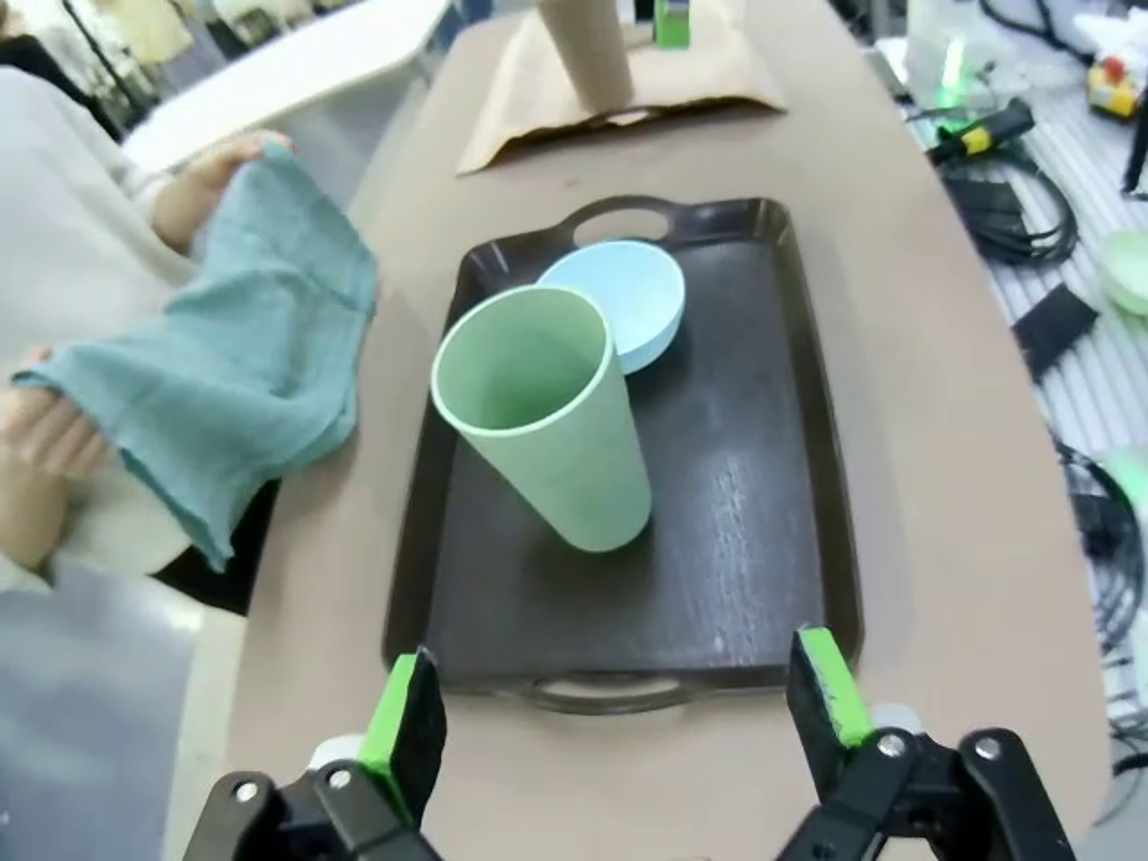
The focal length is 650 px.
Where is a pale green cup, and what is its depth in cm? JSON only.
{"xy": [528, 381], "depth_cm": 35.6}
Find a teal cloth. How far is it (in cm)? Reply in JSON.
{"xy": [221, 395], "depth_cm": 42.6}
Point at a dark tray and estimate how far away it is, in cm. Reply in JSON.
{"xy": [695, 608], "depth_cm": 37.2}
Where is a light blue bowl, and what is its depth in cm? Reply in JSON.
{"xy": [635, 282], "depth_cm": 45.0}
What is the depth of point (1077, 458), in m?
0.46
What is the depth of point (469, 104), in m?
0.80
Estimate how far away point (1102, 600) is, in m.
0.39
